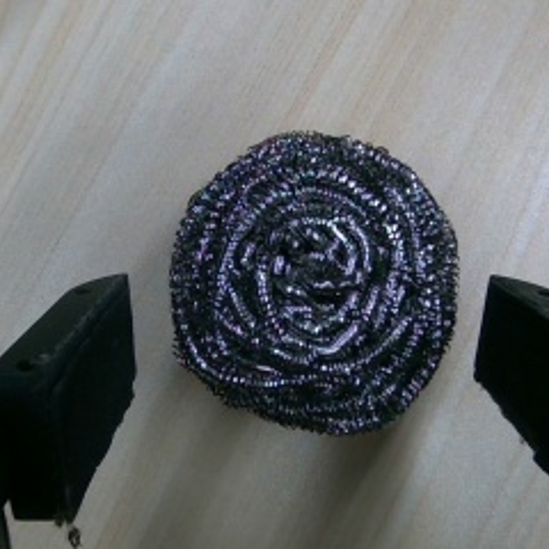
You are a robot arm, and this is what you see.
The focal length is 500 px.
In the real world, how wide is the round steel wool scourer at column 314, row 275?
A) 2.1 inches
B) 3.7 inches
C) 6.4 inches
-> A
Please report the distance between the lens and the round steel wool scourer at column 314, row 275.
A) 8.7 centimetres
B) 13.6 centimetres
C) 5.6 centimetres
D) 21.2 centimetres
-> A
